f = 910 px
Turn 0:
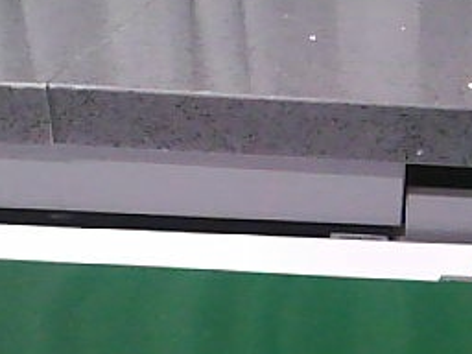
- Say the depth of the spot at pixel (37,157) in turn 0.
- about 61.7 centimetres
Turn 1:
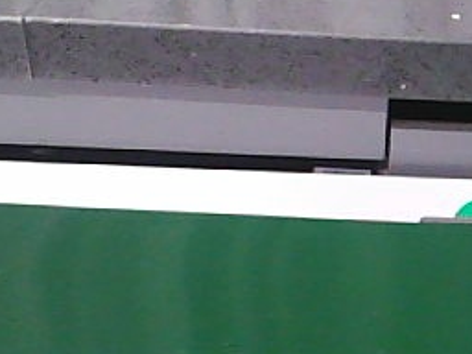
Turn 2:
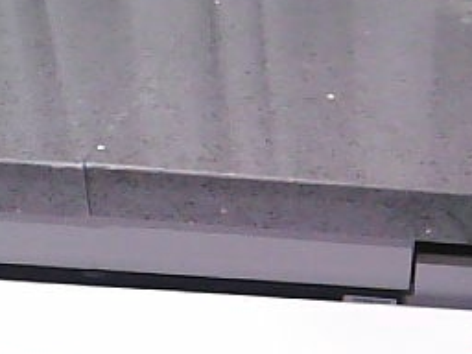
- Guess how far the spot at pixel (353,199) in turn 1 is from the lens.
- about 57.3 centimetres
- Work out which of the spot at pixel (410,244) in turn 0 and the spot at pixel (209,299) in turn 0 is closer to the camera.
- the spot at pixel (209,299) in turn 0
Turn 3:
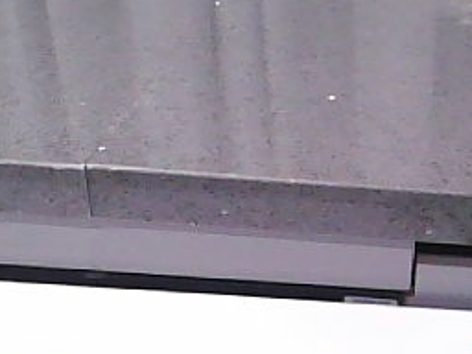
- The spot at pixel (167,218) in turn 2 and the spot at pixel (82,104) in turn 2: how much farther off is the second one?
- about 9.6 centimetres
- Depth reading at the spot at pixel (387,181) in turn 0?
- about 59.3 centimetres
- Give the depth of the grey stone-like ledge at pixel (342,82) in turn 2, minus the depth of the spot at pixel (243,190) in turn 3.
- 16.9 centimetres
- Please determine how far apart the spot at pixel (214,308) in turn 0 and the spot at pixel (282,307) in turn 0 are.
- about 2.8 centimetres
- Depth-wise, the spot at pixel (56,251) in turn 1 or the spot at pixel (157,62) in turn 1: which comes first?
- the spot at pixel (56,251) in turn 1
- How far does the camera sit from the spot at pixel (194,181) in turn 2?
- about 61.7 centimetres
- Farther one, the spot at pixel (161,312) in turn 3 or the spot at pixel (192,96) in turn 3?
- the spot at pixel (192,96) in turn 3
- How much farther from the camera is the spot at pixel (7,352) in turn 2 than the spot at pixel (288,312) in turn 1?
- 25.1 centimetres
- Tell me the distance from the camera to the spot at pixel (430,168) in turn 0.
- about 59.7 centimetres
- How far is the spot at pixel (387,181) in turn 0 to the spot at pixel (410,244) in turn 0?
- about 4.4 centimetres
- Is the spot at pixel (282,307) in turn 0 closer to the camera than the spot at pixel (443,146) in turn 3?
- yes
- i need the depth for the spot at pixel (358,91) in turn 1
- about 57.8 centimetres
